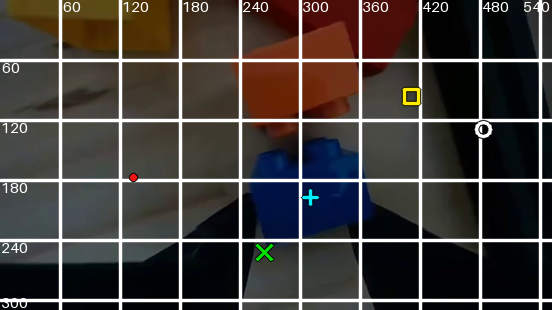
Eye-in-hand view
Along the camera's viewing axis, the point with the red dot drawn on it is 4.2 inches out.
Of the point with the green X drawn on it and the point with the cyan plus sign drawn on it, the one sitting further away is the point with the green X drawn on it.
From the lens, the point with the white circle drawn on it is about 3.8 inches away.
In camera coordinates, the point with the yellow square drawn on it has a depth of 4.3 inches.
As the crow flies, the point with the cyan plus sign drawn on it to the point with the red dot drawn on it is 2.7 inches.
